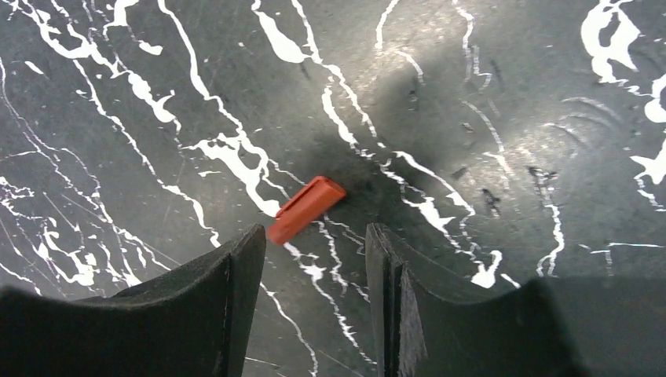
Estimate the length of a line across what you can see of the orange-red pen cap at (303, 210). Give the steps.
True size ≈ 1.4 cm
Edge pixels: (292, 198), (312, 220)
Size in the image = √((312 - 292)² + (220 - 198)²) = 30 px
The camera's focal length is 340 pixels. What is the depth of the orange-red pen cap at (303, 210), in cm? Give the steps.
Distance from the camera = focal length · true size / size in the image = 340 · 1.4 / 30 = 15.9 cm
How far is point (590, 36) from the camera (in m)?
0.124
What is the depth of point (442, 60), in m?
0.136
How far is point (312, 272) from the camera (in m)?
0.174
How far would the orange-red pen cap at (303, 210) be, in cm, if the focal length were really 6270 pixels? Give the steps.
Distance from the camera = focal length · true size / size in the image = 6270 · 1.4 / 30 = 292.6 cm
